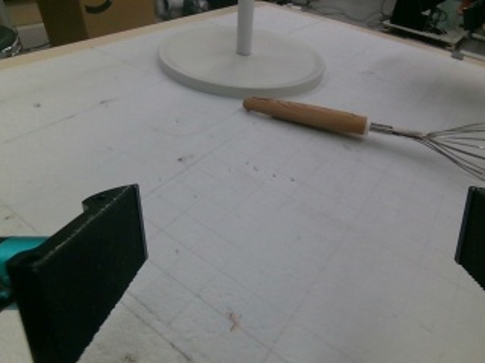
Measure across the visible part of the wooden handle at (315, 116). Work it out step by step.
Real size ≈ 12.2 cm
Opposite edges: (244, 102), (366, 127)
Apparent size = √((366 - 244)² + (127 - 102)²) = 125 px
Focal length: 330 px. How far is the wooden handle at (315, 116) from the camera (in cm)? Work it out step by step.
Distance from the camera = focal length · real size / apparent size = 330 · 12.2 / 125 = 32.2 cm
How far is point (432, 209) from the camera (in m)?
0.257
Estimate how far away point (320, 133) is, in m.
0.323
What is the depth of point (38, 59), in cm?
37.1
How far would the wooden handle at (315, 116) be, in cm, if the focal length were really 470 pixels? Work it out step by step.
Distance from the camera = focal length · real size / apparent size = 470 · 12.2 / 125 = 45.9 cm
